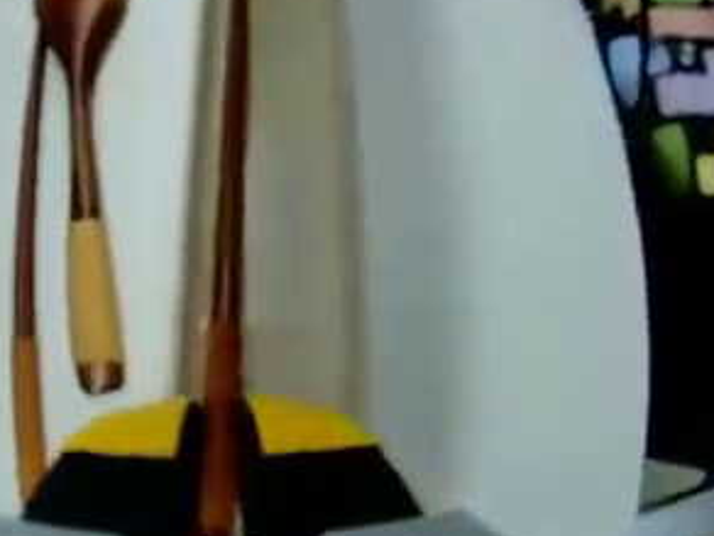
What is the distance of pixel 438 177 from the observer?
0.569 feet

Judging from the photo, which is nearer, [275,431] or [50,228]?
[275,431]

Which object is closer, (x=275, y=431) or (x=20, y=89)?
(x=275, y=431)

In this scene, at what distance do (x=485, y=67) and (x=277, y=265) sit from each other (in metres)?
0.113

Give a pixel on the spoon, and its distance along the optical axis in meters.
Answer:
[81, 20], 0.150 meters

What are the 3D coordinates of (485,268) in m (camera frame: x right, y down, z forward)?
(0.044, 0.001, 0.170)

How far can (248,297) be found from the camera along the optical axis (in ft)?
0.496

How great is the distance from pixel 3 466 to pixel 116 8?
0.557ft

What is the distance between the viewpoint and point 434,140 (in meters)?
0.176

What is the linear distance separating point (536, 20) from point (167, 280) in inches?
7.35

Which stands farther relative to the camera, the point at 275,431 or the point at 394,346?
the point at 394,346

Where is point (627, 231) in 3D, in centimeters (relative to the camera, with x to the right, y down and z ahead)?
(11.1, -0.9, 18.6)

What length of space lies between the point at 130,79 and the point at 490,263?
0.464 ft

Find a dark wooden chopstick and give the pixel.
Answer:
(233, 155)

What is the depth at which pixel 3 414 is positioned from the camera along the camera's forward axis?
12.9 cm

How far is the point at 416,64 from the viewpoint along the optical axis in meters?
0.182

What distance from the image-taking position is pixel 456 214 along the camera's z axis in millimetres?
172

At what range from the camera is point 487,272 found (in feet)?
0.558

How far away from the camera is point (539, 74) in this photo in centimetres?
19.3
